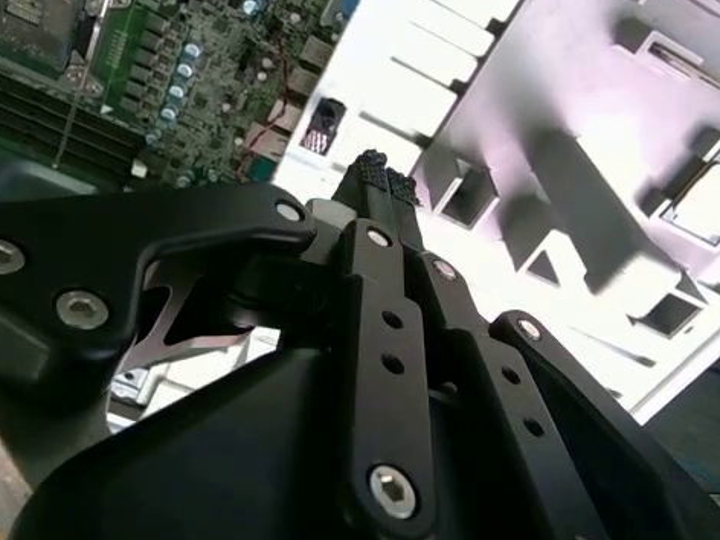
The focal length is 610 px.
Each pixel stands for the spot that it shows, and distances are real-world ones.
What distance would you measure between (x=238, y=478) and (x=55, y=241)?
40 mm

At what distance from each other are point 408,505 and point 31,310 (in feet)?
0.155

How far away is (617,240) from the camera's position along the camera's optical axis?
0.904 feet

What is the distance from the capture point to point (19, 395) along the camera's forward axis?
70 millimetres

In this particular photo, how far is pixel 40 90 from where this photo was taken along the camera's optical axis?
1.100 feet

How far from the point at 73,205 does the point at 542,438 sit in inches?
2.91

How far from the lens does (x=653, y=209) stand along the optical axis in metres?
0.392

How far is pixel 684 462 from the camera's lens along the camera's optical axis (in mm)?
1835

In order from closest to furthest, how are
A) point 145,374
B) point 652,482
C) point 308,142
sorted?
1. point 652,482
2. point 308,142
3. point 145,374

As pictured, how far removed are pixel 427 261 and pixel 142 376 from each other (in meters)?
0.183

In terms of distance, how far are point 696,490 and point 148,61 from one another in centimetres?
32.0

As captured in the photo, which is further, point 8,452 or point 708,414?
point 708,414

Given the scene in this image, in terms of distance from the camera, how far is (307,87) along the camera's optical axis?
0.323 meters

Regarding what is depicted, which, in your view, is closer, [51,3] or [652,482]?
[652,482]

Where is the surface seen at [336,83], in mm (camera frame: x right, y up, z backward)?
(-8, 59, -189)

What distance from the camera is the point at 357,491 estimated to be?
2.46 inches

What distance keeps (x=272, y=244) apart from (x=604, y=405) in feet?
0.207

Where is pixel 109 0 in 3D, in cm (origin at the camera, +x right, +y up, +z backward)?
(-13.4, 14.3, -30.7)

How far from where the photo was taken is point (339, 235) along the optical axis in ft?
0.409

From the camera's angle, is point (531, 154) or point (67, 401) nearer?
point (67, 401)

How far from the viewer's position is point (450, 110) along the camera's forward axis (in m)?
0.367

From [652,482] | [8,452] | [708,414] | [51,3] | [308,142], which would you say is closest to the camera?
[8,452]

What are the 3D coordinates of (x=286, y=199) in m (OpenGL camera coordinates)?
(-0.014, 0.014, -0.117)
